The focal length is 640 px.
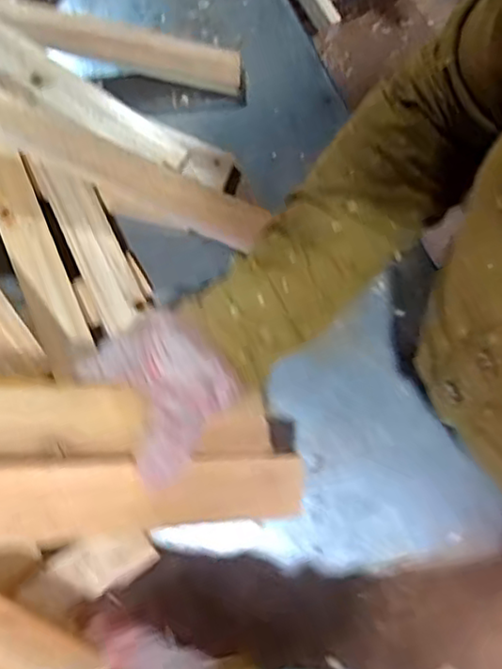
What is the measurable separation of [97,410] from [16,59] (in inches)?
13.40

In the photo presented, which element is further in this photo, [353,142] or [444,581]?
[444,581]

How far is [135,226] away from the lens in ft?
1.85

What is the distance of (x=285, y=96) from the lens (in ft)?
2.00

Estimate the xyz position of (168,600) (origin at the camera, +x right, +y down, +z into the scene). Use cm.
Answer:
(-7.1, 20.9, 53.2)

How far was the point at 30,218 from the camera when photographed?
52.1cm

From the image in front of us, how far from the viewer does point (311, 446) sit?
553mm

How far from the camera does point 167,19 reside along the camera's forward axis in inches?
24.56

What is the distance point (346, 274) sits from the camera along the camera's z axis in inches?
16.10

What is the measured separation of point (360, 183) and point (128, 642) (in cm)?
29.9

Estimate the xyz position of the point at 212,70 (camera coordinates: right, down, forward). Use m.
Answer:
(-0.039, -0.257, 0.601)

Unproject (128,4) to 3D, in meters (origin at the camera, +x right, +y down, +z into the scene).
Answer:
(-0.128, -0.343, 0.621)

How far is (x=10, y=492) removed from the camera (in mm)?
316

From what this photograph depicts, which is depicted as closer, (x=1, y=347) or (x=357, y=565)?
(x=1, y=347)

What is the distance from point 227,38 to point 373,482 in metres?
0.43

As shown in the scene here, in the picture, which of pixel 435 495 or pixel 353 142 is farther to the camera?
pixel 435 495

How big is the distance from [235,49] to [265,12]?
5.5 centimetres

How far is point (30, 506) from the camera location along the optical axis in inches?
12.66

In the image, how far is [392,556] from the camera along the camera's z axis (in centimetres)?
54.9

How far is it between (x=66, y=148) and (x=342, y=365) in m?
0.29
